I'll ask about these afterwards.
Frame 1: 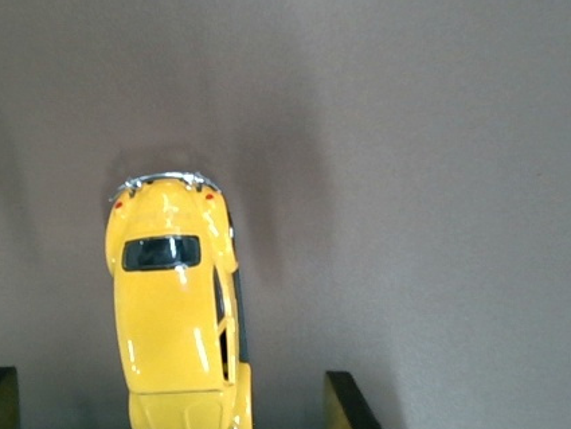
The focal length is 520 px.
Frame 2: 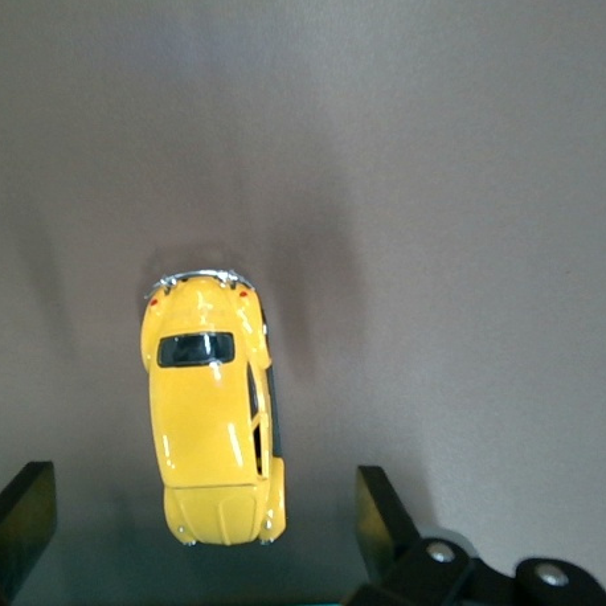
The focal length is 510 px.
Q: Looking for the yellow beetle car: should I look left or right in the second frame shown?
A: left
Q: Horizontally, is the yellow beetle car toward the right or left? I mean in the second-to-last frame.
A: left
